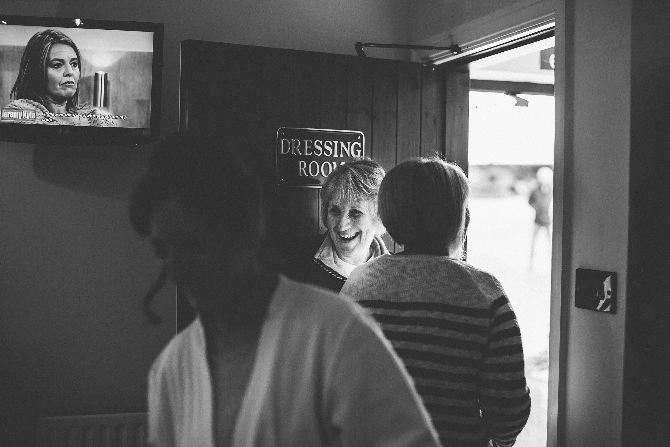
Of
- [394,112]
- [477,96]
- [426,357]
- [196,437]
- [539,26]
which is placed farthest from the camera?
[477,96]

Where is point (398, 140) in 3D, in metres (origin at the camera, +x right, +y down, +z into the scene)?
(0.28, -0.37, 2.48)

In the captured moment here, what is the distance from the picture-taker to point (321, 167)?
7.71 ft

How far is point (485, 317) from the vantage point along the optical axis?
4.24ft

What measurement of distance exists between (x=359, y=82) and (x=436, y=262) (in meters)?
1.27

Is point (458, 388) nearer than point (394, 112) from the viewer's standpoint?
Yes

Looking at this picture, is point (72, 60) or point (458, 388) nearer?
point (458, 388)

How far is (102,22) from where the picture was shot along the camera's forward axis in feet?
6.81

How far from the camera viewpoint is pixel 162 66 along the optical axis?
223cm

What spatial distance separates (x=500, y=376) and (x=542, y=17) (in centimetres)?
131

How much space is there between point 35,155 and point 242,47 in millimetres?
926

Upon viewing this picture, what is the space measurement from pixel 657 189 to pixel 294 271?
53.0 inches

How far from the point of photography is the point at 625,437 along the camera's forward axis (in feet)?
5.16

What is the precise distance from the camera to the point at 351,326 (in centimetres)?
74

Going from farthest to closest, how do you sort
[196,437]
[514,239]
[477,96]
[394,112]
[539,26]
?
[514,239] → [477,96] → [394,112] → [539,26] → [196,437]

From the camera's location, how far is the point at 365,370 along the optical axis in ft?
2.39

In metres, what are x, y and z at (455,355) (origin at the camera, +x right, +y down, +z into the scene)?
(0.28, 0.31, 1.29)

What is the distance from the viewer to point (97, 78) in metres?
2.11

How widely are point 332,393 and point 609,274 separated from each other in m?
1.19

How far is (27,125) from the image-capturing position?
2.04 metres

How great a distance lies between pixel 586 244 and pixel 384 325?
786 millimetres

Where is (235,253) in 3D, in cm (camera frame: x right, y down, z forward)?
(-14, 4, 76)

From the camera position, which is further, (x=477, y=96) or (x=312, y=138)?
(x=477, y=96)
